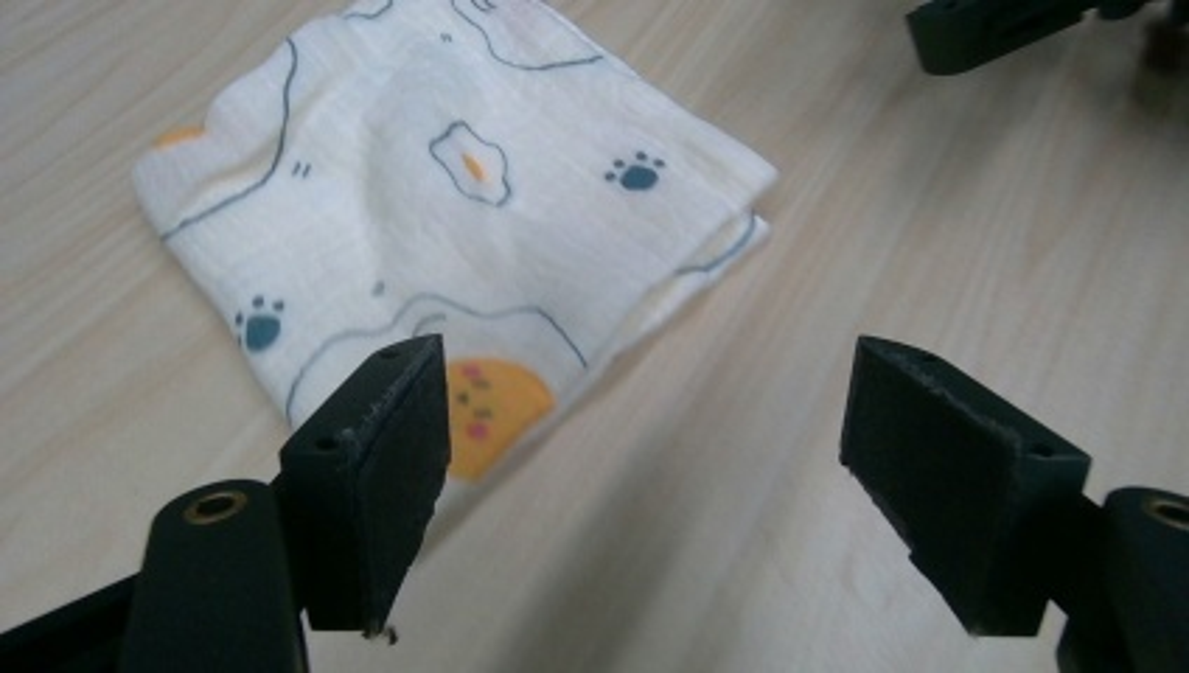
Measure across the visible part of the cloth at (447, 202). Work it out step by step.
Physical size ~ 15.4 cm
Edges: (255, 378), (609, 55)
Size in the image = sqrt((609 - 255)**2 + (378 - 55)**2) = 479 px
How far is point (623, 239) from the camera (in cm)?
18.0
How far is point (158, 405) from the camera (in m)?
0.16
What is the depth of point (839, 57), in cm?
23.4
